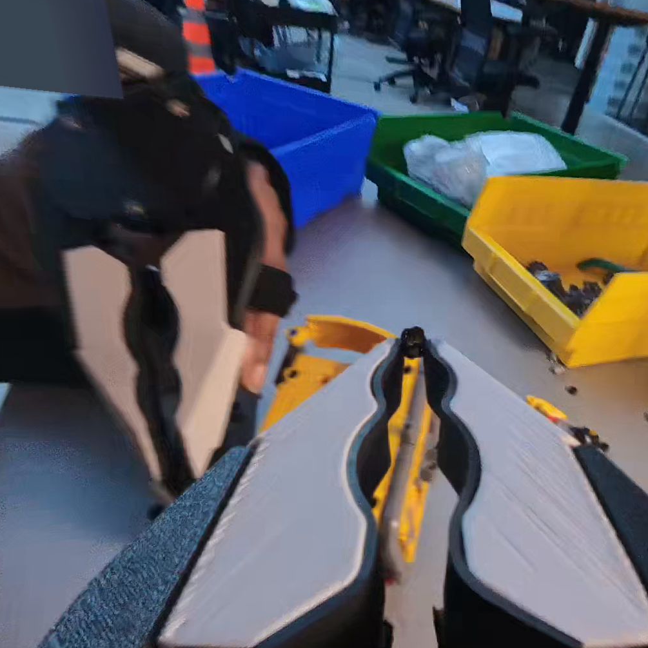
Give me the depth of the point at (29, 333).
About 0.399 m.
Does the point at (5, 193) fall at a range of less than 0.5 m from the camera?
yes
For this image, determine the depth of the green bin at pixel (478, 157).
Roughly 0.585 m from the viewpoint.
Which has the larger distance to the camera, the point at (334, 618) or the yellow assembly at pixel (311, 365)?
I think the yellow assembly at pixel (311, 365).
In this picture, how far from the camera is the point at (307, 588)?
I'd say 0.067 m.
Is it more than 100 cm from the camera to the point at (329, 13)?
yes
